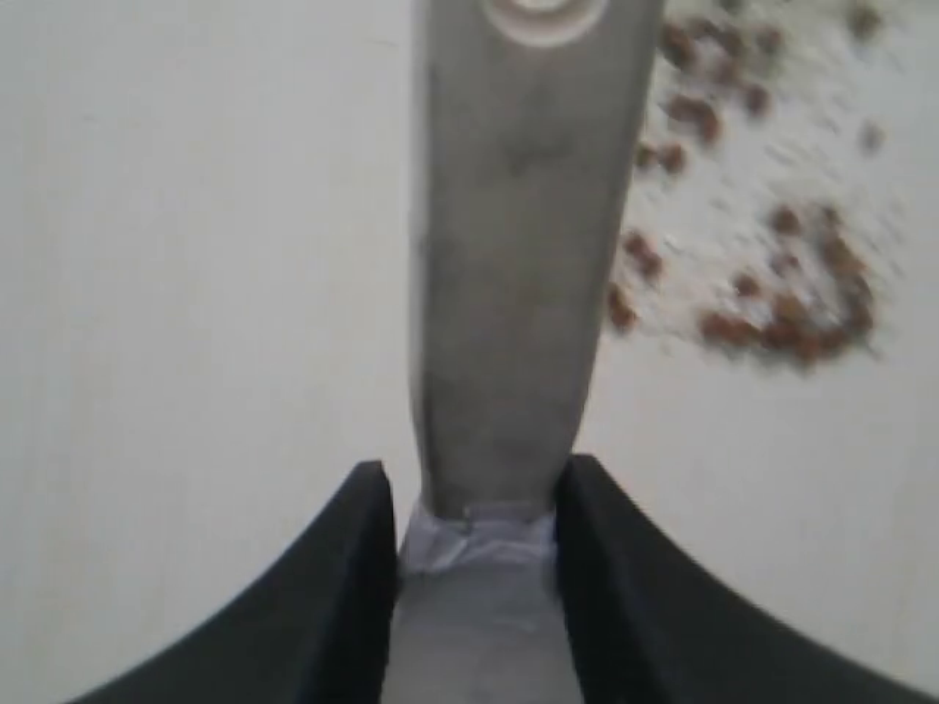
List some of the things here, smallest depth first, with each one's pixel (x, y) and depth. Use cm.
small brown pellet: [872, 135], 22.0 cm
small brown pellet: [769, 40], 22.9 cm
small brown pellet: [784, 220], 23.2 cm
small brown pellet: [757, 100], 23.2 cm
small brown pellet: [781, 263], 23.3 cm
small brown pellet: [788, 308], 23.3 cm
small brown pellet: [729, 37], 23.3 cm
small brown pellet: [726, 72], 23.5 cm
small brown pellet: [776, 335], 23.5 cm
small brown pellet: [746, 285], 23.8 cm
small brown pellet: [675, 43], 24.0 cm
small brown pellet: [684, 109], 24.1 cm
small brown pellet: [713, 326], 24.3 cm
small brown pellet: [672, 157], 24.4 cm
small brown pellet: [646, 156], 24.8 cm
small brown pellet: [650, 264], 25.0 cm
small brown pellet: [636, 244], 25.1 cm
small brown pellet: [622, 317], 25.6 cm

